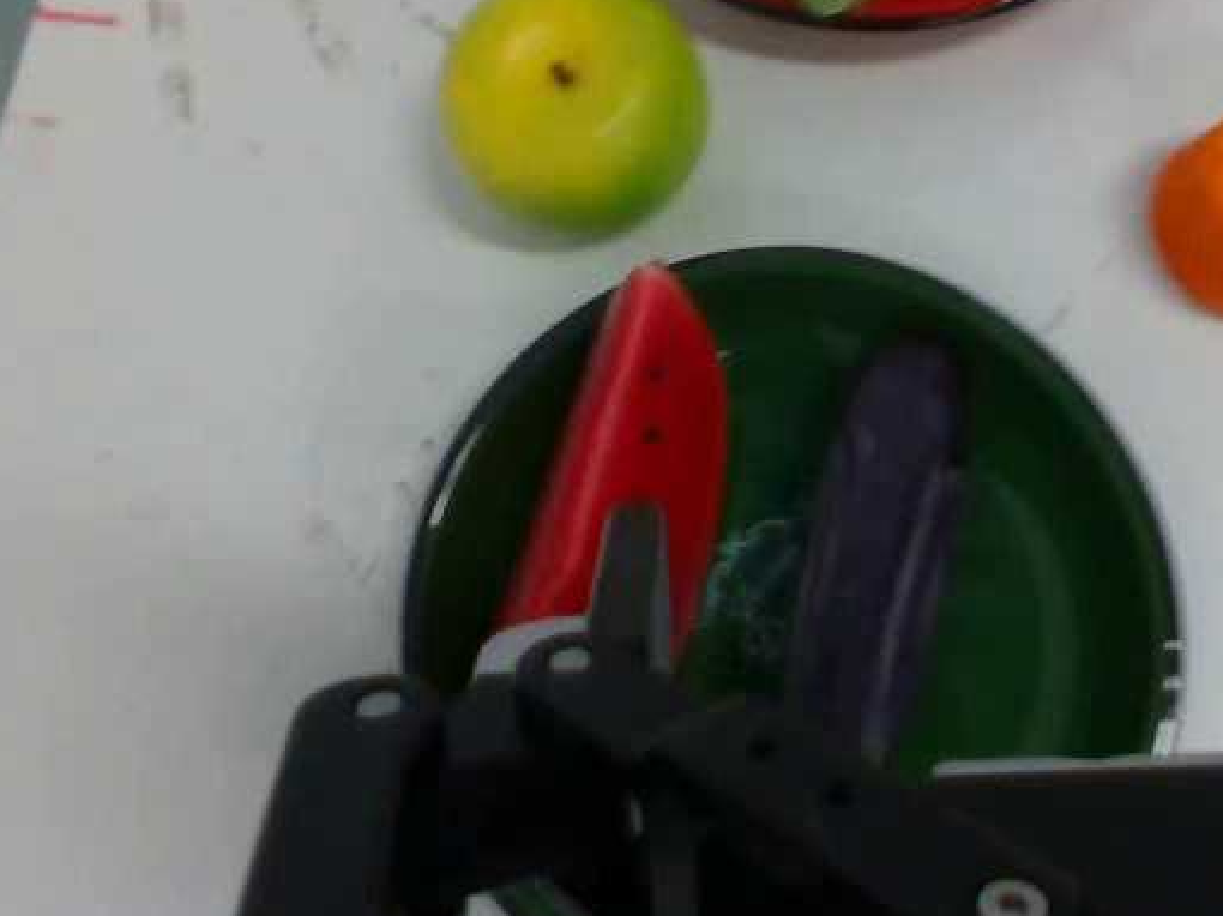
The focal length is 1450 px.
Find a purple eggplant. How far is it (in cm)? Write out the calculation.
Position in the image: (886, 511)
Opposite edges: (810, 529), (947, 563)
Size in pixels = √((947 − 810)² + (563 − 529)²) = 141 px
Actual size ≈ 4.1 cm
Distance from the camera = focal length × actual size / size in pixels = 1450 × 4.1 / 141 = 42.2 cm
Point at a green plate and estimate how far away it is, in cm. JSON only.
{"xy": [1051, 660], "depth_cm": 42.7}
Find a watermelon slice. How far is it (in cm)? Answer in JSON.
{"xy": [641, 440], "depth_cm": 39.3}
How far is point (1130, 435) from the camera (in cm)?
44.8
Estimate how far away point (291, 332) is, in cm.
48.2
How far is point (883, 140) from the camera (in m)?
0.48
